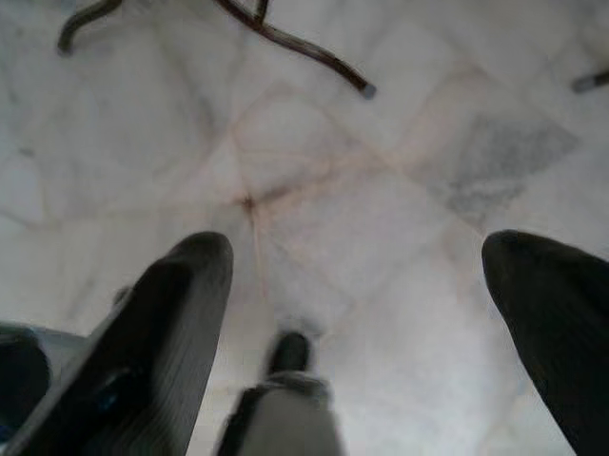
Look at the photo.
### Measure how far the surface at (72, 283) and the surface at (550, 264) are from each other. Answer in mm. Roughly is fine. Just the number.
802

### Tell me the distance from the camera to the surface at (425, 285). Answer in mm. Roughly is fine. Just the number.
651

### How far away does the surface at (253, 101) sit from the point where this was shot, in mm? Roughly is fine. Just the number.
743

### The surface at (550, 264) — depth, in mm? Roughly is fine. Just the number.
75

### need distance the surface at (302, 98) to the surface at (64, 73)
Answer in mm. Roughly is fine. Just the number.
543

